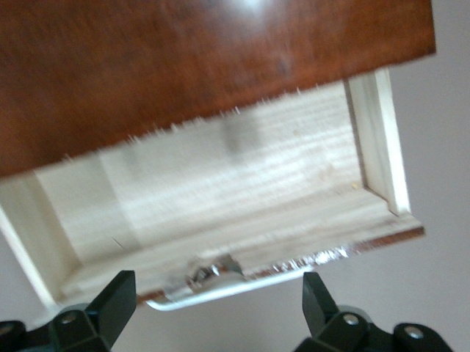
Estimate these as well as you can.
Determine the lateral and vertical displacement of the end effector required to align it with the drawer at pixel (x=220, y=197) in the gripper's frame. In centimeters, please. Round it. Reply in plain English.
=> To center the drawer at pixel (x=220, y=197) on the tool axis, the gripper moves 1 cm left and 3 cm up.
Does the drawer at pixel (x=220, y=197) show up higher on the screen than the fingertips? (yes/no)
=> Yes.
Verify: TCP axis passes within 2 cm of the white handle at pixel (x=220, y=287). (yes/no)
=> no
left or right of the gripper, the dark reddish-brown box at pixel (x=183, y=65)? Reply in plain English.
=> To grasp the dark reddish-brown box at pixel (x=183, y=65), the jaws have to slide left.
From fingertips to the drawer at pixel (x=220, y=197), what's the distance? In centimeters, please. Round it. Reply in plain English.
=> The drawer at pixel (x=220, y=197) sits 12 cm from the gripper's fingertips.
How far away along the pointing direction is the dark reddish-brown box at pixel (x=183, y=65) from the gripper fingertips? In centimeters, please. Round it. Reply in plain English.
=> Only counting the approach direction, the dark reddish-brown box at pixel (x=183, y=65) is forward of the fingertip plane by 1 cm.
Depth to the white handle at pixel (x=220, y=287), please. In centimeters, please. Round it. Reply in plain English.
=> The distance from the camera to the white handle at pixel (x=220, y=287) is 23 cm.
